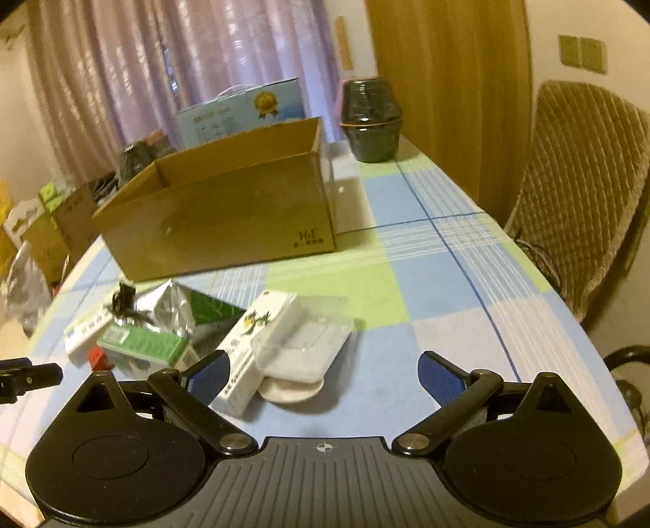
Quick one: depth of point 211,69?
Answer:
119.7cm
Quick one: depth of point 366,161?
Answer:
59.0cm
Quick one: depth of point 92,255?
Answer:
53.6cm
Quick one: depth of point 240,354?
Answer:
23.2cm
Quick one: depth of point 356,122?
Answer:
52.7cm
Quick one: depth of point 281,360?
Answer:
23.0cm
